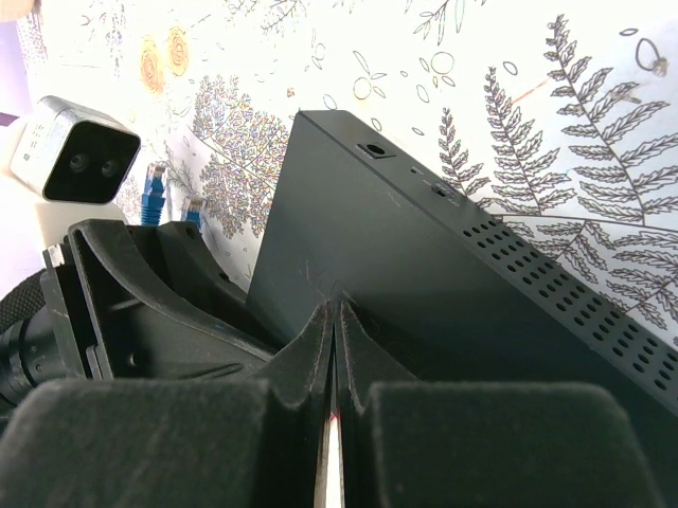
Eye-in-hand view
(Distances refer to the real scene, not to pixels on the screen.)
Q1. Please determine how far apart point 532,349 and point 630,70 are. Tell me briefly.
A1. Somewhere around 0.070 metres.

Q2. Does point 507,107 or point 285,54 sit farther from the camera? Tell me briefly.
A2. Point 285,54, I'd say.

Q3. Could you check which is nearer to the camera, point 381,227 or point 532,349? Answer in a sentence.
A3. Point 532,349 is closest.

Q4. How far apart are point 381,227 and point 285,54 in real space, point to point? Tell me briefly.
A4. ~0.098 metres

